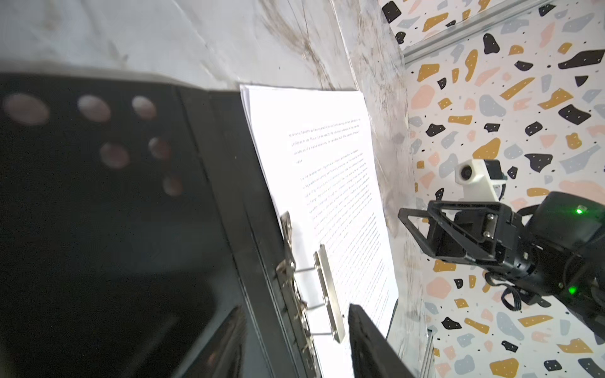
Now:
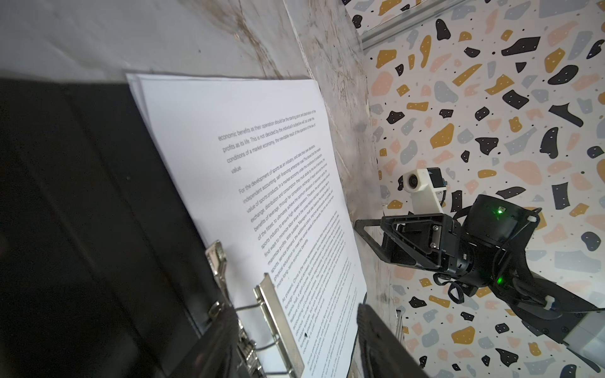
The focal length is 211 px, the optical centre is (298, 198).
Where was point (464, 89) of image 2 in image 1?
[513, 103]
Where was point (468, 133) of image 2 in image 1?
[517, 148]
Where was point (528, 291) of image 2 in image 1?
moved
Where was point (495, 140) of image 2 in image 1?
[549, 157]
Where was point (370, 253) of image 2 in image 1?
[404, 262]
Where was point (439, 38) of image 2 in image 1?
[486, 52]
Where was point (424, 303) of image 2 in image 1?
[459, 326]
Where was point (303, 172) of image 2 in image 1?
[347, 172]
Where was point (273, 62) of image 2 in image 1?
[328, 76]
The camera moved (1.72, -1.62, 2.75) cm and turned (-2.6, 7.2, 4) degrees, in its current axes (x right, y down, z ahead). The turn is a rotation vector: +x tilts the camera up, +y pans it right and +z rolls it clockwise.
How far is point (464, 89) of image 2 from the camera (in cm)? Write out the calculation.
Match in image 1: (513, 103)
Lens distortion: small
Without the rotation = (513, 103) rotated by (2.6, -7.2, -4) degrees = (462, 89)
Parallax in x = 462 - 464 = -2 px, too small to triangulate
Estimated depth ≈ 50.7 cm
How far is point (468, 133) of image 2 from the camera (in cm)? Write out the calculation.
Match in image 1: (517, 148)
Lens distortion: small
Without the rotation = (517, 148) rotated by (2.6, -7.2, -4) degrees = (467, 131)
Parallax in y = 131 - 133 = -2 px, too small to triangulate
Estimated depth ≈ 51.6 cm
